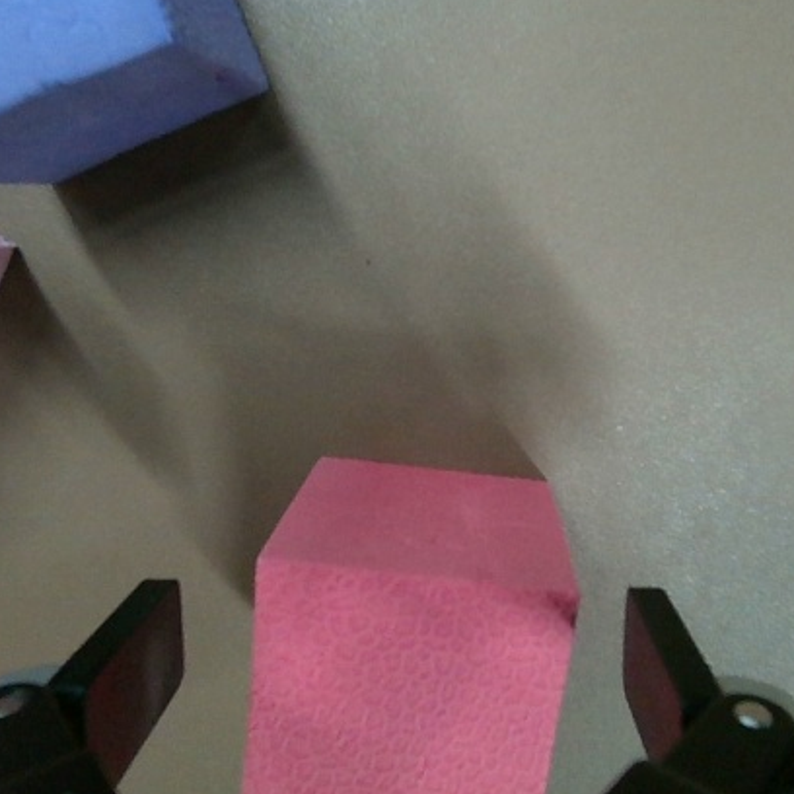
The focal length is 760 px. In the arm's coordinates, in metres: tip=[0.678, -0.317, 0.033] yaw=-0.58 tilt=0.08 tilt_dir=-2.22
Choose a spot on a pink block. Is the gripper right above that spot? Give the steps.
Pink block: at (417, 594)
Going straight down, the gripper lands at: (404, 626)
Offset right in the picture ≈ 0.005 m
Offset up in the picture ≈ 0.019 m
Picture right, in the arm's axes = (cos(yaw), sin(yaw)) = (cos(-0.58), sin(-0.58)) = (0.836, -0.548)
Picture up, in the arm's axes = (-sin(yaw), cos(yaw)) = (0.548, 0.836)
Move = offset right × picture right + offset up × picture up = 0.005 × (0.836, -0.548) + 0.019 × (0.548, 0.836) = (0.015, 0.013) m
Goal = tip + move = (0.678, -0.317) + (0.015, 0.013) = (0.693, -0.304) m
Distance to move = √(0.015² + 0.013²) = 0.01985 m
Lined up (within 0.02 m)? 0.01985 < 0.02, so yes
